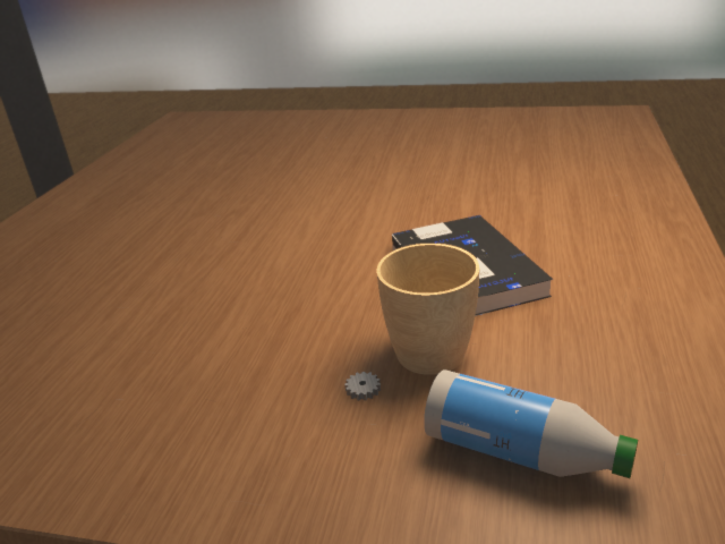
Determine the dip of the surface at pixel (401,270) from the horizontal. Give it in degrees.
87

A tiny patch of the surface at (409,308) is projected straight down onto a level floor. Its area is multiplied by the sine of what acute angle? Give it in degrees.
3

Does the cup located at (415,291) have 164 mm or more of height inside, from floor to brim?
No

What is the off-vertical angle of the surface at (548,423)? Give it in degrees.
61

